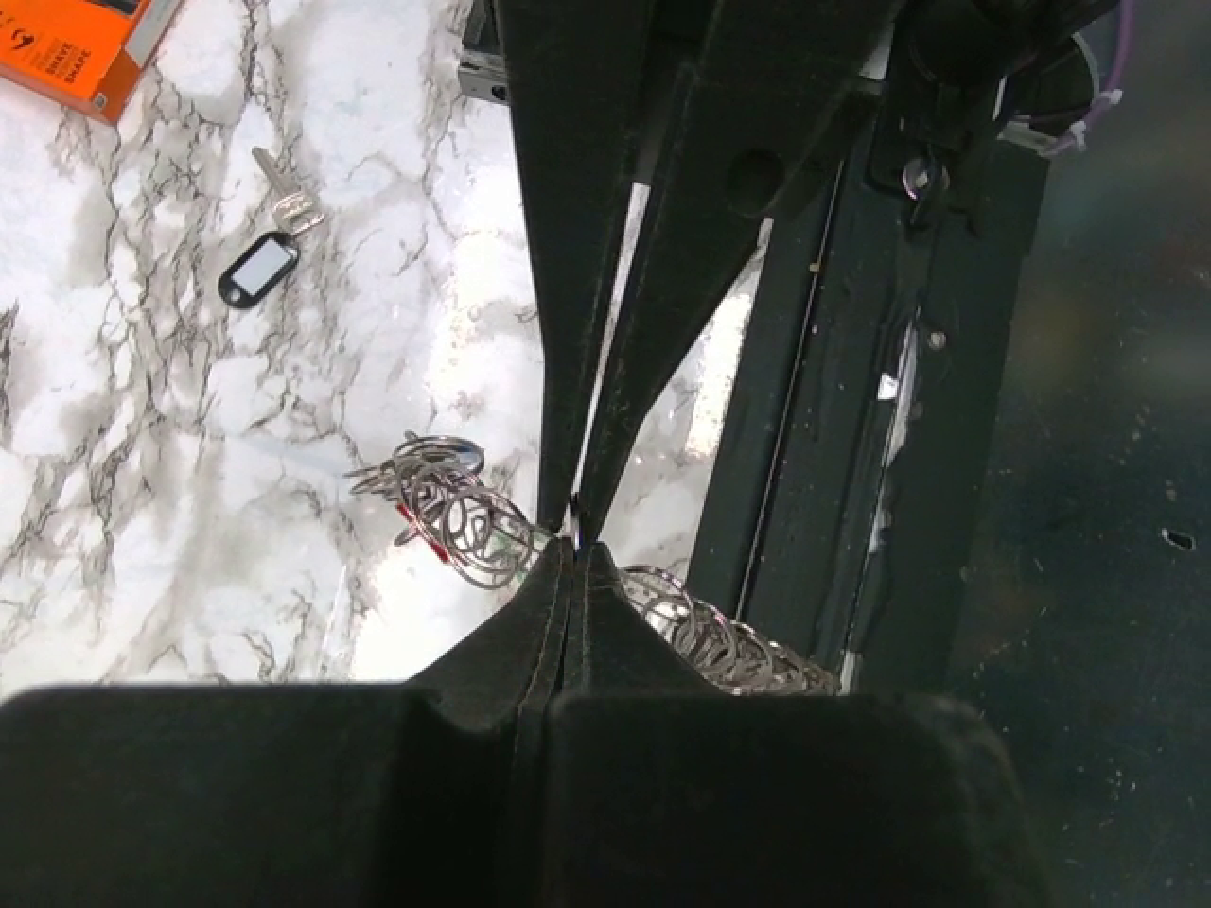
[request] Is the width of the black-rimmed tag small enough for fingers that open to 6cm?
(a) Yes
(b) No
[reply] a
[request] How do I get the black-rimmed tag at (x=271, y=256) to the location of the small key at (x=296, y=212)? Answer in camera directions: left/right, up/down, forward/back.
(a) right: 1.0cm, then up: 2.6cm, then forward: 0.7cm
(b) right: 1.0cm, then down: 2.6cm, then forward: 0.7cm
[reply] a
